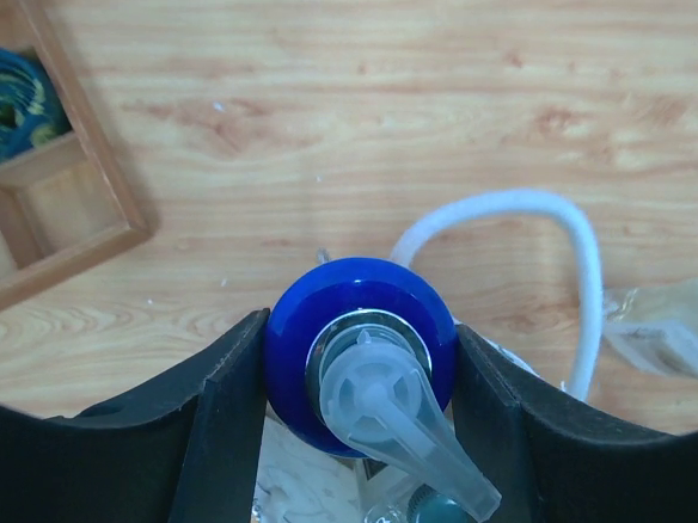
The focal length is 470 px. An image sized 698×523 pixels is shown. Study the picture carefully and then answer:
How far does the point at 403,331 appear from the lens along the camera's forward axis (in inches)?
4.68

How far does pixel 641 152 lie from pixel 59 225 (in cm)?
54.1

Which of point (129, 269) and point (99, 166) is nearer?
point (99, 166)

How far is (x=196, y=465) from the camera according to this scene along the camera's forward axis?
0.076m

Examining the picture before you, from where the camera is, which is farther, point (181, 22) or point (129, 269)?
point (181, 22)

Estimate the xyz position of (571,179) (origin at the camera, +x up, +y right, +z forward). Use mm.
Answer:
(78, 212, 436)

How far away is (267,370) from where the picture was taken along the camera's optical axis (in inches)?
4.80

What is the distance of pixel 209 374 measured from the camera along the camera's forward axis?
0.095 m

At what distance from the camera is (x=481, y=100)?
17.41 inches

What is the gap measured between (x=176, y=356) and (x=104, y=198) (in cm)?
15.1

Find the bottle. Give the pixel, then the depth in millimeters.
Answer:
[323,320], 120 millimeters

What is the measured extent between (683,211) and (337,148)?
1.106ft

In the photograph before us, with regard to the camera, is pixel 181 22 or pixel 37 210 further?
pixel 181 22

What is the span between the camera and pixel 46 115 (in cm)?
36.5

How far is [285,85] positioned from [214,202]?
5.00 inches

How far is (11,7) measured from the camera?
1.421 ft

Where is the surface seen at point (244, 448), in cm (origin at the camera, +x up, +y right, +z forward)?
(-4.2, -2.3, 10.4)

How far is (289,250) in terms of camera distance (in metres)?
0.418
